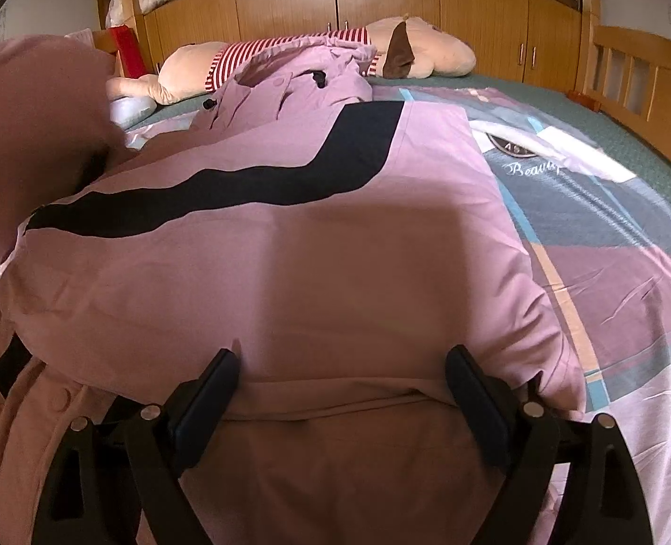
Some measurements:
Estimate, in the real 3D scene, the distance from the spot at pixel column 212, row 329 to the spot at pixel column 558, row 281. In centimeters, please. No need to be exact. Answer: Going straight from the spot at pixel column 212, row 329 to the spot at pixel column 558, row 281 covers 21 cm.
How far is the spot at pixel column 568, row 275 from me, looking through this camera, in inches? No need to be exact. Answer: Along the camera's viewing axis, the spot at pixel column 568, row 275 is 6 in out.
